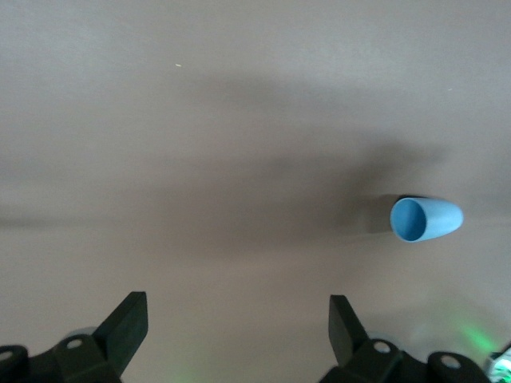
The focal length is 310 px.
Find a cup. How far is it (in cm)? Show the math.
Location: (413, 227)
Edge pixels: (390, 219), (463, 219)
Size in pixels = 463 − 390 = 73 px
True size ≈ 12.8 cm
Depth = focal length × true size / size in pixels = 310 × 12.8 / 73 = 54.4 cm
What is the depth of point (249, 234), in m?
0.504
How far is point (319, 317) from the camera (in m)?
0.622
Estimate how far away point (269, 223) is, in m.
0.507
